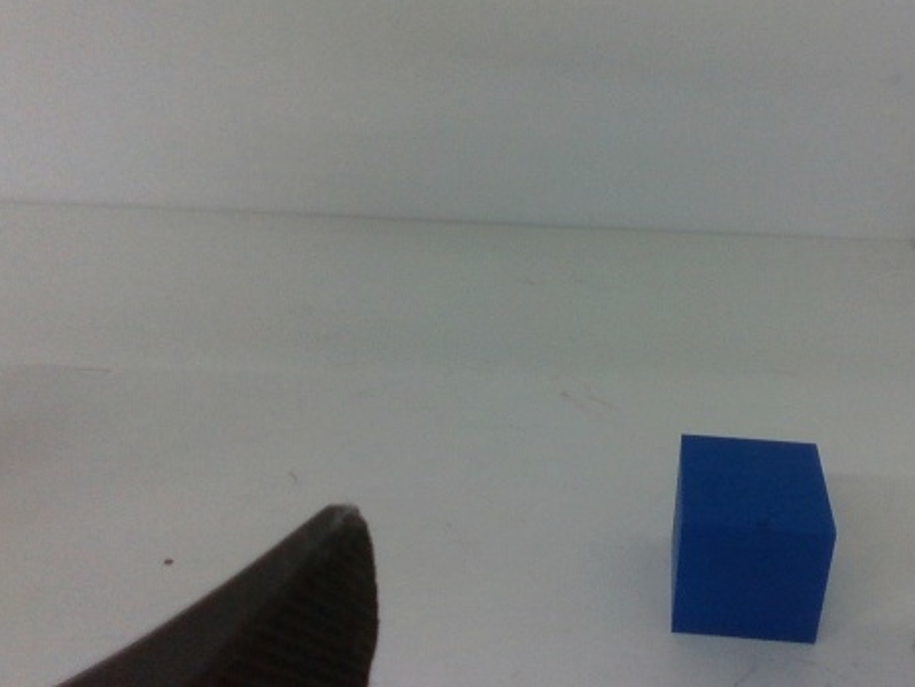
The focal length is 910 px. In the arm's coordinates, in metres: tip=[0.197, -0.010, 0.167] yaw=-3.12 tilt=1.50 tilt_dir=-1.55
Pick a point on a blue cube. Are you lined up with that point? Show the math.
Blue cube: at (752, 532)
Spot straight below the gripper: below the picture
Error right in the picture ~ 0.042 m
Error up in the picture ~ 0.141 m
Picture right, in the arm's axes = (cos(yaw), sin(yaw)) = (cos(-3.12), sin(-3.12)) = (-1.000, -0.022)
Picture up, in the arm's axes = (-sin(yaw), cos(yaw)) = (0.022, -1.000)
Move = error right * picture right + error up * picture up = 0.042 * (-1.000, -0.022) + 0.141 * (0.022, -1.000) = (-0.039, -0.142) m
Goal = tip + move = (0.197, -0.010) + (-0.039, -0.142) = (0.158, -0.152) m
Distance to move = sqrt((-0.039)**2 + (-0.142)**2) = 0.147 m
Lined up (within 0.02 m)? 0.147 >= 0.02, so no
